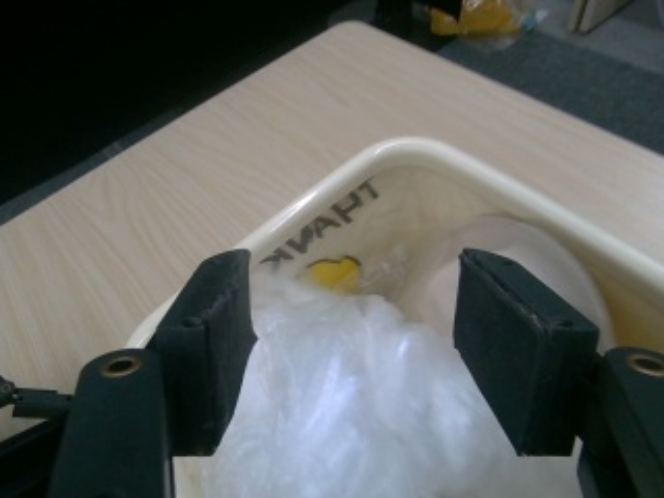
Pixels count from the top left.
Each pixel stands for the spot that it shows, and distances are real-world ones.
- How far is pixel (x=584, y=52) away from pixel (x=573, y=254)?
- 157.1 centimetres
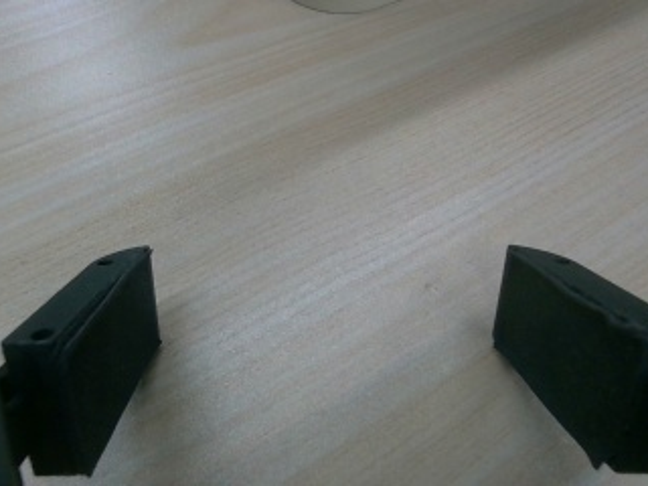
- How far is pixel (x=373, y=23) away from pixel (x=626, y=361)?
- 14.2 centimetres
